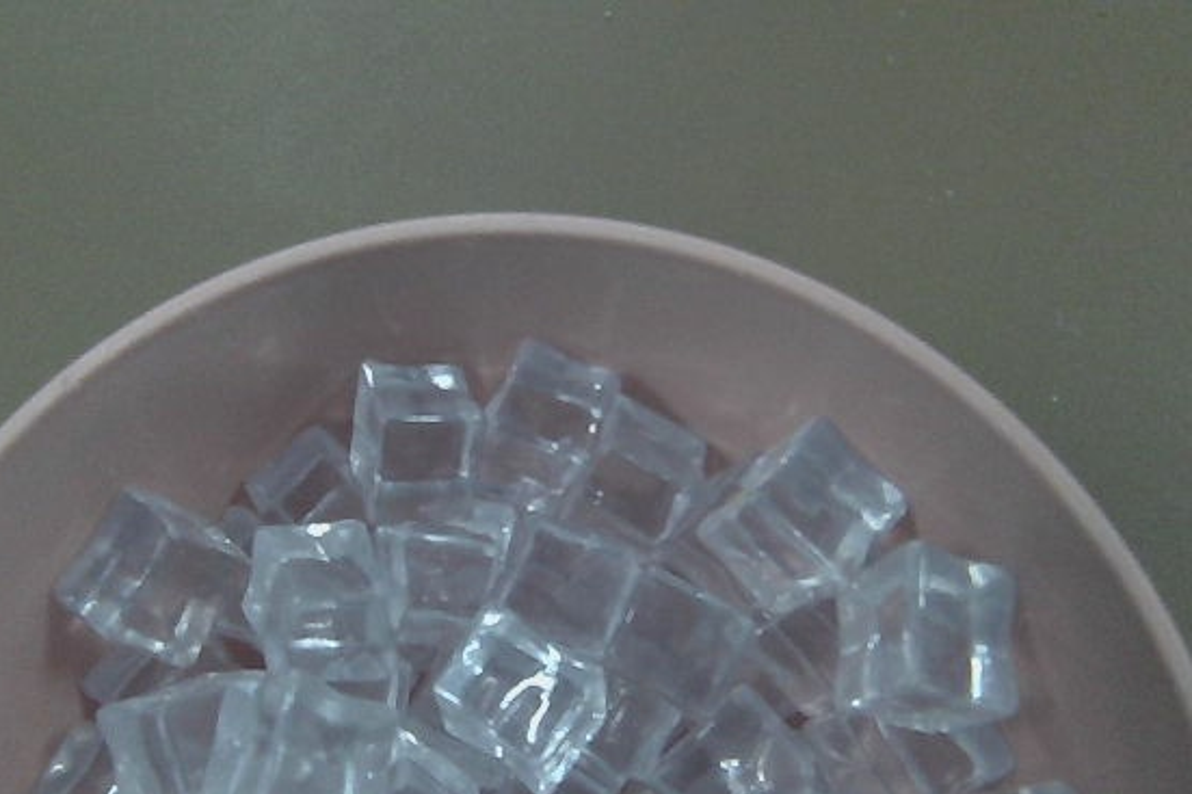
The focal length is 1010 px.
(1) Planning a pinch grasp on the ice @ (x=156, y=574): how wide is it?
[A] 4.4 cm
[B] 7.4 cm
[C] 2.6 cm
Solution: [C] 2.6 cm
